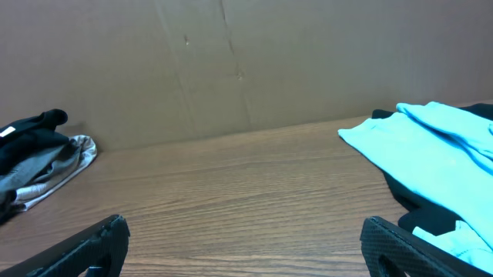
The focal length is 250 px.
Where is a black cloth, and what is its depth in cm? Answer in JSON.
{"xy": [35, 137], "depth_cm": 54.6}
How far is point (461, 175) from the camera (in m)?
0.342
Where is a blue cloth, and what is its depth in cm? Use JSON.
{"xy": [420, 143], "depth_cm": 42.7}
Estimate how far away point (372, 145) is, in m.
0.458
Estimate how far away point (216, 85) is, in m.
0.619
